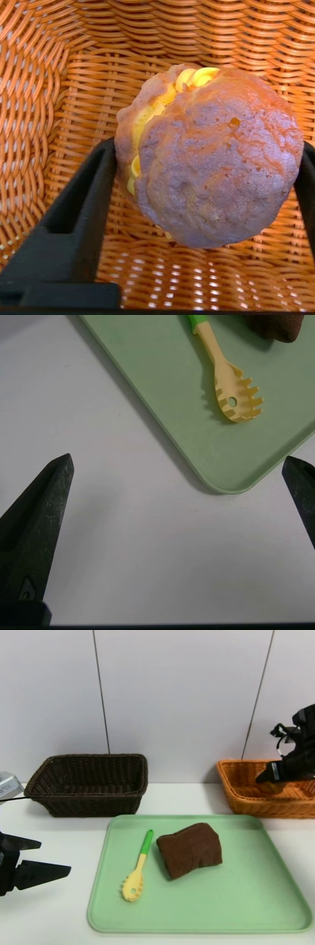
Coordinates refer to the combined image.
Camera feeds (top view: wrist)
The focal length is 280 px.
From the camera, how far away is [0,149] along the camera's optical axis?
16.9 cm

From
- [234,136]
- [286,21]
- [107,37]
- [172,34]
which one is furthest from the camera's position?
[107,37]

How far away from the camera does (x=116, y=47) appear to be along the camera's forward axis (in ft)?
0.640

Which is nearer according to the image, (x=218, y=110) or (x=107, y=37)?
(x=218, y=110)

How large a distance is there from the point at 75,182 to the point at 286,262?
0.151 metres

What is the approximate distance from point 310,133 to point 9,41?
0.191 m

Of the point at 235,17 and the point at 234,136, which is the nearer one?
the point at 234,136

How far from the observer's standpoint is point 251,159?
86 millimetres

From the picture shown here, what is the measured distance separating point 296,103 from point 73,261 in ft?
0.551

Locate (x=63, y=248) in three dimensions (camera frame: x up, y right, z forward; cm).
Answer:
(-2.3, -2.4, 7.3)

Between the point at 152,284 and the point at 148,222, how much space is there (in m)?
0.042

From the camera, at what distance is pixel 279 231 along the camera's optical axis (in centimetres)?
18.2

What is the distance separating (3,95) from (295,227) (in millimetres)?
197

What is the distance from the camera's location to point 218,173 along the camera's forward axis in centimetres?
8.7

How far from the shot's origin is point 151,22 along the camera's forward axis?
16.5 centimetres

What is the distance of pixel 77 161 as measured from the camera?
197mm

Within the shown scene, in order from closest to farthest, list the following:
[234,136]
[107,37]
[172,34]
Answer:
[234,136]
[172,34]
[107,37]

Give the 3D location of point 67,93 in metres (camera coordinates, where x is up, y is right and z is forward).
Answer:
(0.044, -0.061, 0.199)

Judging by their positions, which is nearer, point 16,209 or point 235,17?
point 235,17

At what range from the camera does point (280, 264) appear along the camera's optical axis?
18.1 cm

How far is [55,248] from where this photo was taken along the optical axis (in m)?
0.073

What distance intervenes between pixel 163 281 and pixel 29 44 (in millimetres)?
162

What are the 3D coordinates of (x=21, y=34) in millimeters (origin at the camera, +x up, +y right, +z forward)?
(72, -79, 170)
